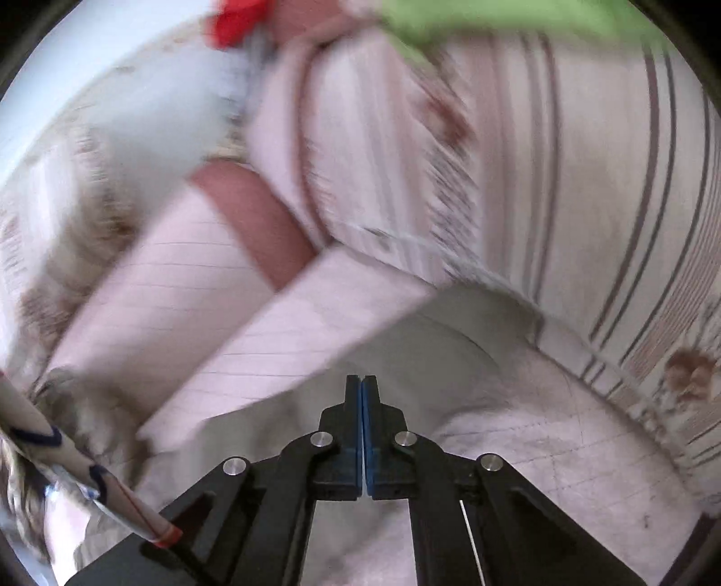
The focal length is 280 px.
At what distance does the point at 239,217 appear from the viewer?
37.7 centimetres

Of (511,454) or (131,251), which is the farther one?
(131,251)

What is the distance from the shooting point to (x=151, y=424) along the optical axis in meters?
0.352

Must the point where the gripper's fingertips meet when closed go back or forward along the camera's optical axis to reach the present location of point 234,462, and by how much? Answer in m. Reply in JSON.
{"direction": "back", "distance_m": 0.067}

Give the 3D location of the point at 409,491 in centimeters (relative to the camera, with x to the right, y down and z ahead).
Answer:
(1.4, 4.8, 6.2)

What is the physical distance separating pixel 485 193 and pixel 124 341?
505 mm

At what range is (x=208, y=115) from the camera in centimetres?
43.4

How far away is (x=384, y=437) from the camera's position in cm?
7.8

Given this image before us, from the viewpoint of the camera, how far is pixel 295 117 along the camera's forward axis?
33.2 cm

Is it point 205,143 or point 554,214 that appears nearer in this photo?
point 554,214

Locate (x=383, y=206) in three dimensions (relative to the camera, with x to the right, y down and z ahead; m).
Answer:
(0.033, -0.127, 0.319)

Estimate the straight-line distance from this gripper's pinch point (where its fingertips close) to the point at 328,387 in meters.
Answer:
0.144

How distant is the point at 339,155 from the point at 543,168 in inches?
10.42

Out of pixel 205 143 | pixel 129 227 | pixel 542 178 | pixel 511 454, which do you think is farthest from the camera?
pixel 205 143

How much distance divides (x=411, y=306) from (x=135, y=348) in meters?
0.419

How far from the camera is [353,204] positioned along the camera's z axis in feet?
1.195

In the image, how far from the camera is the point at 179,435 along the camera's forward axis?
1.057 ft

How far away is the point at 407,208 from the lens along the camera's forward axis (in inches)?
11.45

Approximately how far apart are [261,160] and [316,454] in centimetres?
51.0

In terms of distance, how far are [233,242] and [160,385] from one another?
10.55 inches

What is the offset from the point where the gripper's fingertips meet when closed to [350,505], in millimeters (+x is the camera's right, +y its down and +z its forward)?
(-6, 119, 52)

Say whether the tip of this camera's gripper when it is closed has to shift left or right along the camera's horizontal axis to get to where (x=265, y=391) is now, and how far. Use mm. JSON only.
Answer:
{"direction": "left", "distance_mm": 116}

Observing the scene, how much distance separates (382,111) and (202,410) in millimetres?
447

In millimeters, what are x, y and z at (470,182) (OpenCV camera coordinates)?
(97, -109, 203)

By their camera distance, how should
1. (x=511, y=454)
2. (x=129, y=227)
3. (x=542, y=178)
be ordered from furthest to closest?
(x=129, y=227) → (x=511, y=454) → (x=542, y=178)

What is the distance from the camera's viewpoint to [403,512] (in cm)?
19.7

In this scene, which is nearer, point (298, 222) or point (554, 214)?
point (554, 214)
